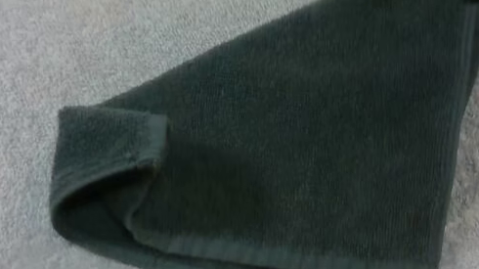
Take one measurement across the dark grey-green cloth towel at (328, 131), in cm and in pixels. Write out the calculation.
Physical span: about 19.6 cm
Endpoints: (133, 88), (454, 160)
Span in the image = sqrt((454 - 133)^2 + (160 - 88)^2) = 329 px
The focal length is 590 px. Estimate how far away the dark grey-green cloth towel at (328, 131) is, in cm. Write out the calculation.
Distance = focal length * physical span / span in the image = 590 * 19.6 / 329 = 35.1 cm
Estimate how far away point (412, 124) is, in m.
0.358
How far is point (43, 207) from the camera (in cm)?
33.4
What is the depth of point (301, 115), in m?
0.356
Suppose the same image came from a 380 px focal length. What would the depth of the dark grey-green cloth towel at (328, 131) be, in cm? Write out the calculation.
Distance = focal length * physical span / span in the image = 380 * 19.6 / 329 = 22.6 cm
